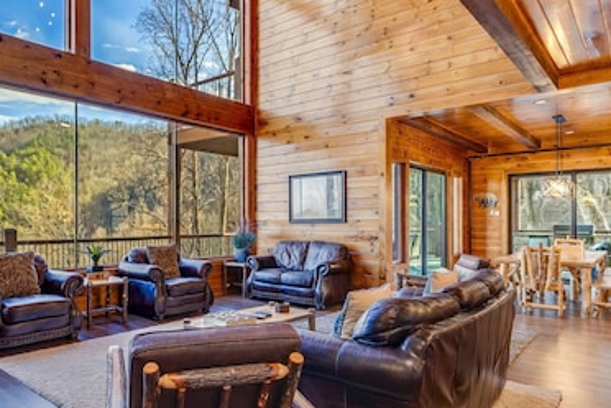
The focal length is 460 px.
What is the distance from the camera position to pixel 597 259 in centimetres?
690

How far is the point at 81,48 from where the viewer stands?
542 cm

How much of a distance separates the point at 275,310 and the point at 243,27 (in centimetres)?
569

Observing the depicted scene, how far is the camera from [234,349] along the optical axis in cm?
150

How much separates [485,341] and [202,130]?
6.13 m

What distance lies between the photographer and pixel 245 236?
750 cm

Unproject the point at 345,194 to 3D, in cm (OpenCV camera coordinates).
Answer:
(53, -12, 711)

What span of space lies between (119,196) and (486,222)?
8068mm

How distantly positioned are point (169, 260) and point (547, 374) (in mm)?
4204

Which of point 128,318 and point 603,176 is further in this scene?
point 603,176

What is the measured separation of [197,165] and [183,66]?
1725 millimetres

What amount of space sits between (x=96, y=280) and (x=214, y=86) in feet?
14.2

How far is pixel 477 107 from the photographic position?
647cm

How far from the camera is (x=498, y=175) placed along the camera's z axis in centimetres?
1106

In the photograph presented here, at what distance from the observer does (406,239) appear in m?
7.98

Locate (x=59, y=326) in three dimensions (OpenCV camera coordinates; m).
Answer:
(-2.42, 1.20, 4.12)

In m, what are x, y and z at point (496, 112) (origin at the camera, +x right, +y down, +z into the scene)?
(2.58, -1.25, 7.15)

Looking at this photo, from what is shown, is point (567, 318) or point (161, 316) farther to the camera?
point (567, 318)

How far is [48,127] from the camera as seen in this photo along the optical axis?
618 centimetres

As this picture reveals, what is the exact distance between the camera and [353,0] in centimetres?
714

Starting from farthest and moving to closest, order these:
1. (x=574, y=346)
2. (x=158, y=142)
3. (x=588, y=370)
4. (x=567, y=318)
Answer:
(x=158, y=142) → (x=567, y=318) → (x=574, y=346) → (x=588, y=370)

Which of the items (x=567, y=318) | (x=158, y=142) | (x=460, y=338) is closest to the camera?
(x=460, y=338)

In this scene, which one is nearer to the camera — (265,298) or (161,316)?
(161,316)
